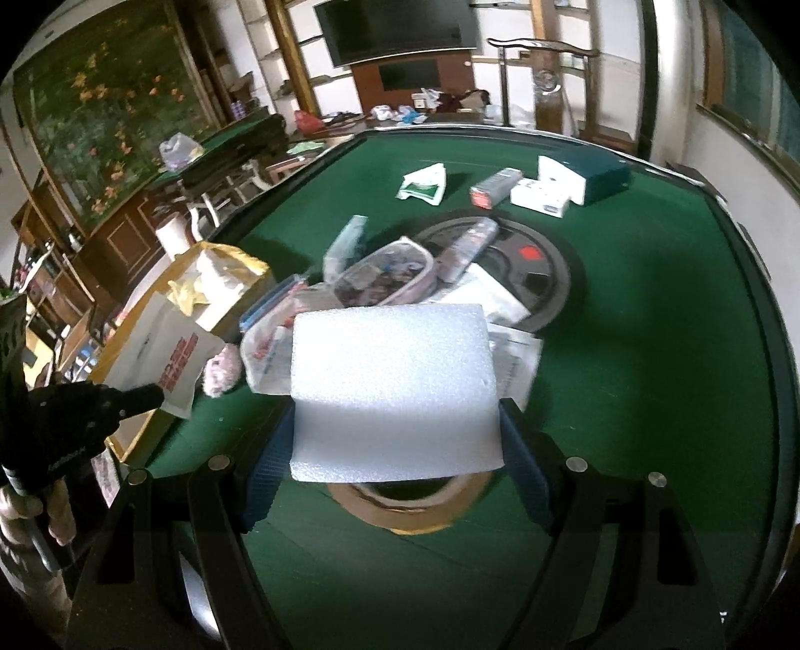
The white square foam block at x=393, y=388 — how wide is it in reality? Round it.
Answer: 8 centimetres
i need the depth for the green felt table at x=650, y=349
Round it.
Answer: 22 centimetres
